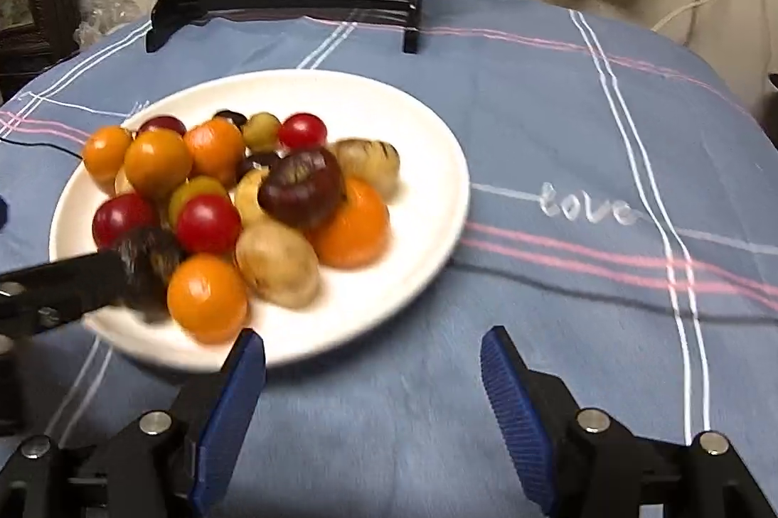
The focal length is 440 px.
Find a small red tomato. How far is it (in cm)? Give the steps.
Location: (209, 224)
Endpoints: (207, 252), (209, 193)
Apparent size = sqrt((209 - 207)^2 + (252 - 193)^2) = 59 px
Actual size: about 2.7 cm
Depth = focal length * actual size / apparent size = 440 * 2.7 / 59 = 20.1 cm
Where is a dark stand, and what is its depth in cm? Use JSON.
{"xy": [177, 6], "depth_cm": 51.5}
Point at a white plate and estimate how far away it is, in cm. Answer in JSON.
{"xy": [430, 205], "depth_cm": 24.5}
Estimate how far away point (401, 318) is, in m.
0.211
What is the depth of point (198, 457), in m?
0.066
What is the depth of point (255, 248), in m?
0.190
